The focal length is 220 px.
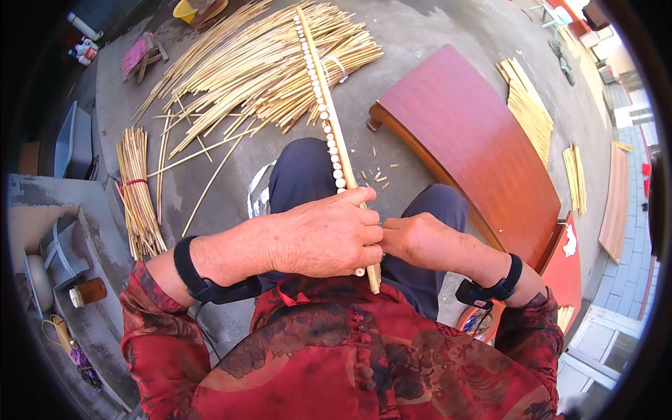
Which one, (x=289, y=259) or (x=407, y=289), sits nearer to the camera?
(x=289, y=259)

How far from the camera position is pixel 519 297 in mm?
198

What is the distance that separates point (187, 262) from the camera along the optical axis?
0.551ft

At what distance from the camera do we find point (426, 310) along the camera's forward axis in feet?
1.24

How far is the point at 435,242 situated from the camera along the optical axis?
0.785 feet

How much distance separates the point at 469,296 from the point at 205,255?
341 mm

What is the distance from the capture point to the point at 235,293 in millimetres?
217

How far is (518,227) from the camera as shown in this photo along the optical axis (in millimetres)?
568

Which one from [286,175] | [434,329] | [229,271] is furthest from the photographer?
[286,175]

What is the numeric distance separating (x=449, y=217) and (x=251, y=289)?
14.43 inches

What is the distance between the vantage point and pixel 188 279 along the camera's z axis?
0.17m

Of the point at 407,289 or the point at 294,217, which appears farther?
the point at 407,289

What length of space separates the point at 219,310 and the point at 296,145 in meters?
0.77

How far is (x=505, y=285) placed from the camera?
0.680 ft

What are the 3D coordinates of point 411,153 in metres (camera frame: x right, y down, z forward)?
(0.273, -0.197, 0.734)

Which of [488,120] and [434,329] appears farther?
[488,120]

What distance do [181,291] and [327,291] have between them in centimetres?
20.9

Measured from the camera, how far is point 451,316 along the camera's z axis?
74.4 centimetres

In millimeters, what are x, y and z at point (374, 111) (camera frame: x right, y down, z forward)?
(114, -291, 598)

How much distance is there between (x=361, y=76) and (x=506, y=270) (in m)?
0.80

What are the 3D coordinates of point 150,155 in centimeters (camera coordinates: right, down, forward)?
(-84.6, -23.7, 68.4)

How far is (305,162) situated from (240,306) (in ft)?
2.30

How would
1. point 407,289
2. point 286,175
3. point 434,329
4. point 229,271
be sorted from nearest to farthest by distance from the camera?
point 229,271
point 434,329
point 286,175
point 407,289
